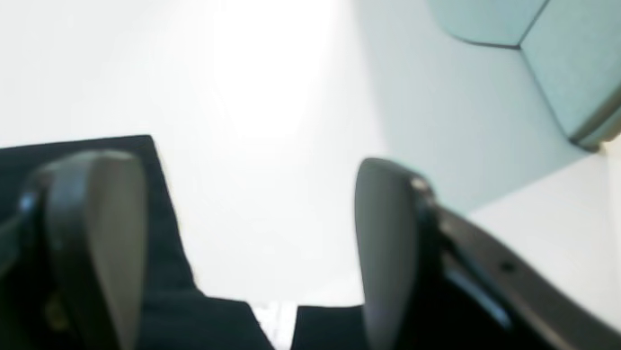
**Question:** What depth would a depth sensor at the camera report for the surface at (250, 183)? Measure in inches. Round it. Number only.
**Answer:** 10

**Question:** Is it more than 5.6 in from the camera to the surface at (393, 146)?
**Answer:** yes

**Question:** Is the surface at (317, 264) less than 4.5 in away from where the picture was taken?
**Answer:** no

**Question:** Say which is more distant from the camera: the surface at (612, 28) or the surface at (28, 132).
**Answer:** surface at (612, 28)

